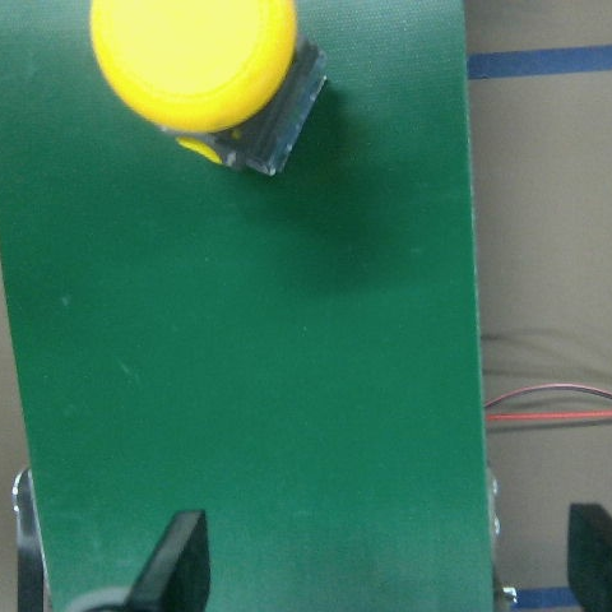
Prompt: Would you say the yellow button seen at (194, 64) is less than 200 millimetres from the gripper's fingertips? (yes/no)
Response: yes

